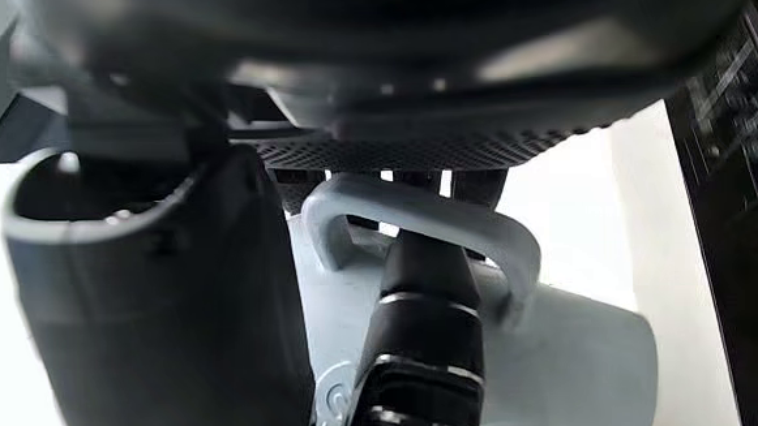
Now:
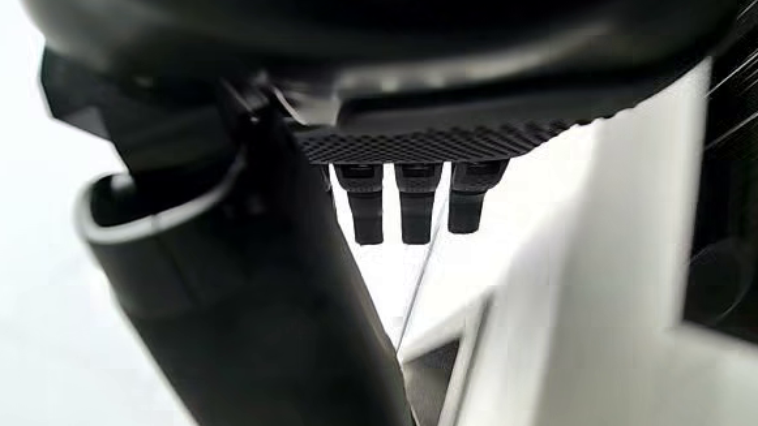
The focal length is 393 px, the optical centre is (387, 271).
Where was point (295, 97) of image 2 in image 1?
on the gripper
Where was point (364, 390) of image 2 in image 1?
on the gripper
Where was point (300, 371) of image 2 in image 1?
on the gripper
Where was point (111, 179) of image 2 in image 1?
on the gripper
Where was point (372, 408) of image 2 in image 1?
on the gripper
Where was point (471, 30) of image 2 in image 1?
on the gripper
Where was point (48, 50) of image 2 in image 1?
on the gripper
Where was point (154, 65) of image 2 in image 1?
on the gripper
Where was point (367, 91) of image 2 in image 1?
on the gripper
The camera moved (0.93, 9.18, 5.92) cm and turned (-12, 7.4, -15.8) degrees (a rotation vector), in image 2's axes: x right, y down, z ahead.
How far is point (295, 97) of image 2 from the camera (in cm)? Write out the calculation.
Match in image 1: it moves with the camera, so can't triangulate
Estimated depth ≈ 5.0 cm
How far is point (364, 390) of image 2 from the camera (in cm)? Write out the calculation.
Match in image 1: it moves with the camera, so can't triangulate
Estimated depth ≈ 6.4 cm
